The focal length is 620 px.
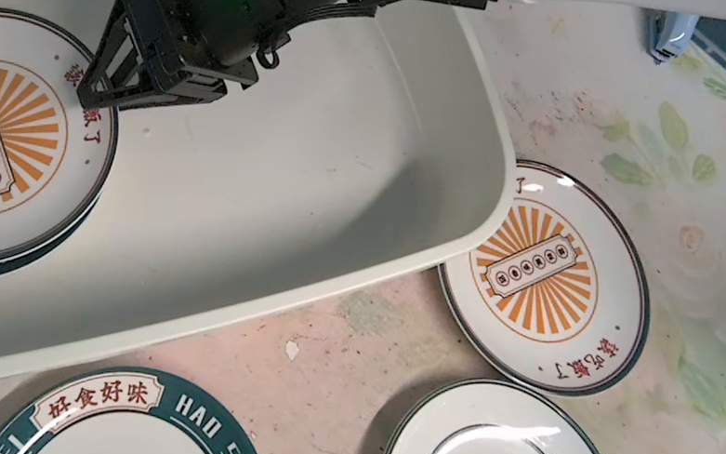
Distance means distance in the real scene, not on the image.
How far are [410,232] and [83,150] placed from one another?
246 millimetres

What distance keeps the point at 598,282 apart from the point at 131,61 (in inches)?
15.90

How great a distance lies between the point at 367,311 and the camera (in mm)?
468

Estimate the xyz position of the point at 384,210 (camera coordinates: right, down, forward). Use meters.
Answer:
(0.012, -0.011, 0.497)

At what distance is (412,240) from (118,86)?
0.236m

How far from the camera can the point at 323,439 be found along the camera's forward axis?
0.423 meters

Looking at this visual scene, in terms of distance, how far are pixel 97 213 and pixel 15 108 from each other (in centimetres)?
9.0

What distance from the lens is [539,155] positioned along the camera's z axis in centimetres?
58.3

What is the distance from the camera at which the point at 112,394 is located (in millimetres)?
371

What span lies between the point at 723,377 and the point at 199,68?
1.581 ft

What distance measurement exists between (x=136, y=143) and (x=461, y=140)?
0.242m

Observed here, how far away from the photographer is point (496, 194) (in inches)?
17.04

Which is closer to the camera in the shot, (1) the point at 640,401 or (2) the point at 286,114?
(2) the point at 286,114

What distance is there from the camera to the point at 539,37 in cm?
64.1

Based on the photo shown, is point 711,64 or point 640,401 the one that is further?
point 711,64

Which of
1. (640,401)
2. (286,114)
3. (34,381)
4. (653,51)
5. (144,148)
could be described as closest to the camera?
(34,381)

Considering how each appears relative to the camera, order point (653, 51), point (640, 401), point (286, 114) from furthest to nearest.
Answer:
point (653, 51)
point (640, 401)
point (286, 114)

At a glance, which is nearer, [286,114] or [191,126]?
[191,126]

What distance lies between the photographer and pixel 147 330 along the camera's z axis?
1.033 feet

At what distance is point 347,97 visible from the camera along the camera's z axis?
0.517 metres

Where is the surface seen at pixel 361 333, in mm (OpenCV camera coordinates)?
(-6, 72, 460)

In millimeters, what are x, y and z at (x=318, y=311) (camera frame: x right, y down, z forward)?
(-36, 57, 454)

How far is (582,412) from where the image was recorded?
0.503m
